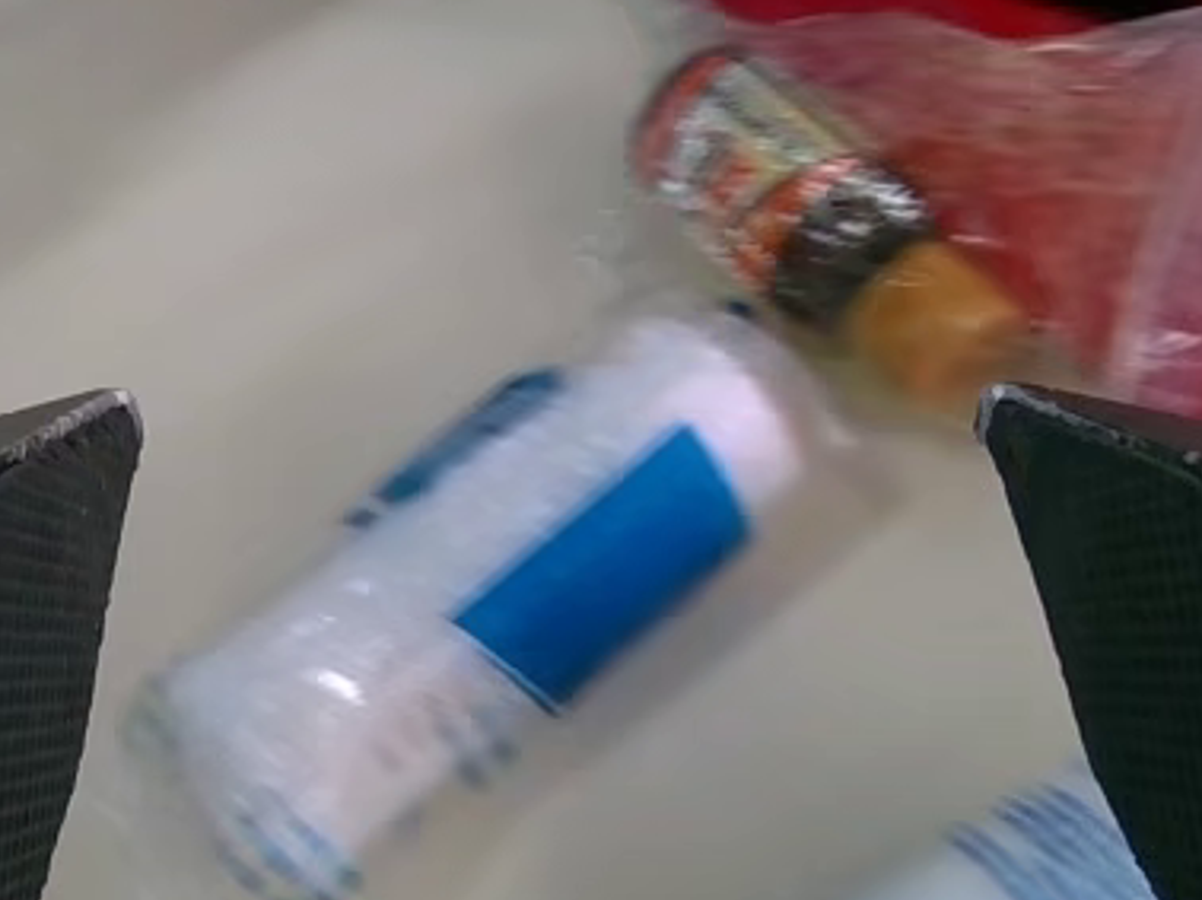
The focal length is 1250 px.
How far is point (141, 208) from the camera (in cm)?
23.3
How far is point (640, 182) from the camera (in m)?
0.21
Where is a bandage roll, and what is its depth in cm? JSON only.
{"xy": [504, 605], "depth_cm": 17.1}
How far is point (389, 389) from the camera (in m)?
0.20
